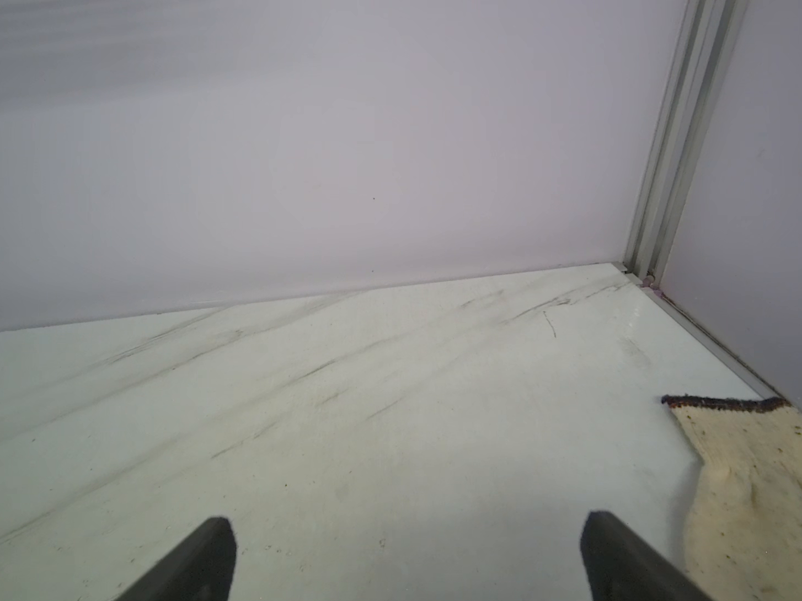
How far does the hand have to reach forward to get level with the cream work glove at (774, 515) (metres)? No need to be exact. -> 0.07 m
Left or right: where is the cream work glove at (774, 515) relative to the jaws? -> right
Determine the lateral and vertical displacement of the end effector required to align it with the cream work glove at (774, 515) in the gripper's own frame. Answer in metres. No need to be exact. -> right: 0.19 m, down: 0.08 m
